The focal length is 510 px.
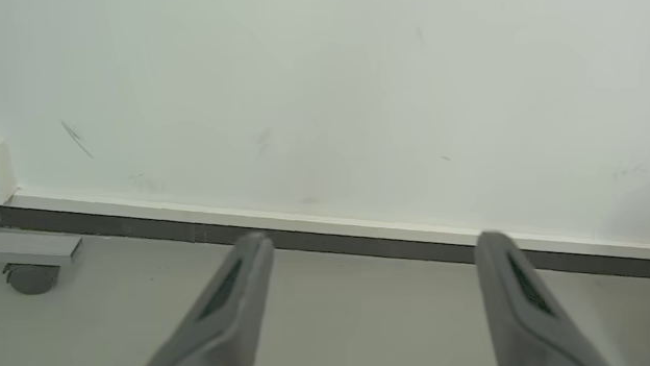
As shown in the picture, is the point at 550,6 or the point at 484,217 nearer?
the point at 550,6

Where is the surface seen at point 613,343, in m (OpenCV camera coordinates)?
(0.436, 0.243, 0.722)

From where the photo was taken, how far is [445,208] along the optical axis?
802 mm

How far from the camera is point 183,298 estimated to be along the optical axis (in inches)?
29.30

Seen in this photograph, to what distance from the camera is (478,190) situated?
783mm

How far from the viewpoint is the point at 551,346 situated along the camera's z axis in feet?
0.242

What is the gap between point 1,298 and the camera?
716 millimetres

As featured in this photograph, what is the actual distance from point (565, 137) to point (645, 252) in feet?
0.939

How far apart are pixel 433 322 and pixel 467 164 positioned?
0.802 ft

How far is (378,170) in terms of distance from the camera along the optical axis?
772mm

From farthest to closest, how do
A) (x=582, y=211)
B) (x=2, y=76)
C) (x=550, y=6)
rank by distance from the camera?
(x=582, y=211) → (x=2, y=76) → (x=550, y=6)

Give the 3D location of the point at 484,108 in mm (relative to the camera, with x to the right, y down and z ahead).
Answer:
(228, -105, 713)

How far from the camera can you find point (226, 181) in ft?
2.597

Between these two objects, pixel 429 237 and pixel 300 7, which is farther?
pixel 429 237

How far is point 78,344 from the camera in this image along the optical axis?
2.178 feet

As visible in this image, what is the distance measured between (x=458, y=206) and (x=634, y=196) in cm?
28.5

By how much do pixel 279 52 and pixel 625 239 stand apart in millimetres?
645

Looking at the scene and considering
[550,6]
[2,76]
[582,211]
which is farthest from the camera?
[582,211]

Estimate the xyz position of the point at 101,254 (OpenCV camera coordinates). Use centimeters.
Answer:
(-34.6, 11.3, 80.4)

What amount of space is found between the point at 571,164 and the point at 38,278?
2.596 ft

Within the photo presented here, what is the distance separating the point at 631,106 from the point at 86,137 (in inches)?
31.08

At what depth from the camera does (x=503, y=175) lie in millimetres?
767
